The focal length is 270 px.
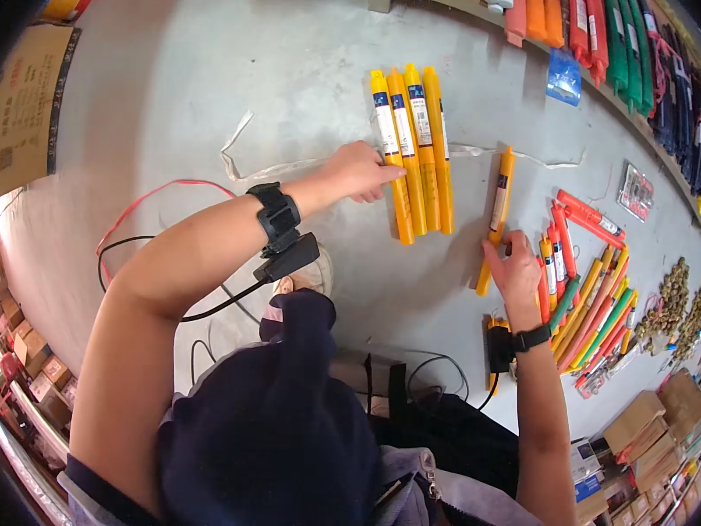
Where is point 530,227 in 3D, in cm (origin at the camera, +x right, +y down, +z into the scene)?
(29.7, -6.0, 37.3)

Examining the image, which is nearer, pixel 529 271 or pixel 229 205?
pixel 229 205

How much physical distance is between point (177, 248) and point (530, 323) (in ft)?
1.312

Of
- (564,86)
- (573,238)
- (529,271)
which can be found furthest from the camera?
(573,238)

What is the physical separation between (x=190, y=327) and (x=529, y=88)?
2.573ft

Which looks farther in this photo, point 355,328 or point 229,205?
point 355,328

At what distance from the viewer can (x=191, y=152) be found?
35.5 centimetres

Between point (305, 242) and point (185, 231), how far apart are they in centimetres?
12.9

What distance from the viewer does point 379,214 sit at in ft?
1.243

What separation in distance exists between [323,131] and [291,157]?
0.058 m

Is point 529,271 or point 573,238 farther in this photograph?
point 573,238

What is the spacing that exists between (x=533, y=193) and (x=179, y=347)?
30.91 inches

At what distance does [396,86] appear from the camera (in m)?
0.293

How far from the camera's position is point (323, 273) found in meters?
0.392

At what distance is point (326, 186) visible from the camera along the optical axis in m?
0.249

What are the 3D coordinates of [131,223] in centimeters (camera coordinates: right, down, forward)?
(-43.6, -7.9, 39.8)

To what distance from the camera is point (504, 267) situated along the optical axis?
0.337 meters

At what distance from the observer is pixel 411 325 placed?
0.461 meters

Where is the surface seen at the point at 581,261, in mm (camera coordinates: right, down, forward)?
(455, -5, 387)

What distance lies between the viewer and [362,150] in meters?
0.283

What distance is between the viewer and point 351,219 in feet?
1.266

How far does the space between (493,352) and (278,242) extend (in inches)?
12.96

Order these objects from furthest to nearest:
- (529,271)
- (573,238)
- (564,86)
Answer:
(573,238) > (529,271) > (564,86)
